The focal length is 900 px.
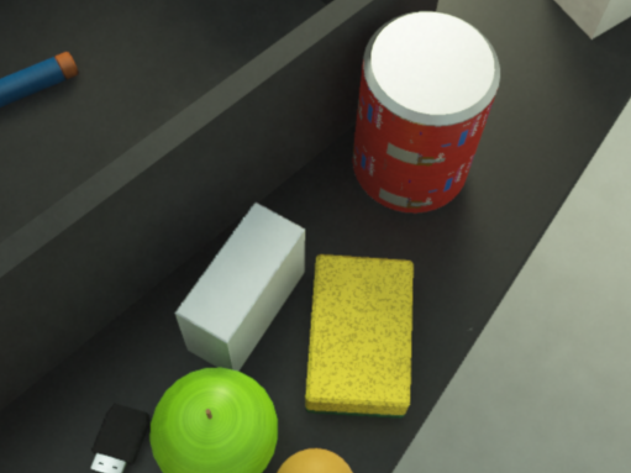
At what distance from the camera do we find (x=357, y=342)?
0.49 meters

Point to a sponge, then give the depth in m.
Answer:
(361, 337), 0.496 m

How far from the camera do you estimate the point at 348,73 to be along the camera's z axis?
523 mm

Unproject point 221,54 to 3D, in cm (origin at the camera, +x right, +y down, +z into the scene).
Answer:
(-6.2, -12.1, 60.4)

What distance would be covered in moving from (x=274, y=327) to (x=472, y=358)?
3.340ft

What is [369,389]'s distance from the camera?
1.586 feet

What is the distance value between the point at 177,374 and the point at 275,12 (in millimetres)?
259

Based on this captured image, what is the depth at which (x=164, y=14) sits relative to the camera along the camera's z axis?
0.62 m

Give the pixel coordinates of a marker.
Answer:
[10,88]

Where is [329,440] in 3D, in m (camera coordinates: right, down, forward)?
(0.008, 0.112, 0.499)

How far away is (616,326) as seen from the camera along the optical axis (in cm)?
152.0

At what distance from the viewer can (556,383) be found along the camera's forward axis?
1.48 meters

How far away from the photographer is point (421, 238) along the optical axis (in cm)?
55.3

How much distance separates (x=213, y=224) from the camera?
53.4 centimetres

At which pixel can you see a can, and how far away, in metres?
(422, 109), 0.462 metres
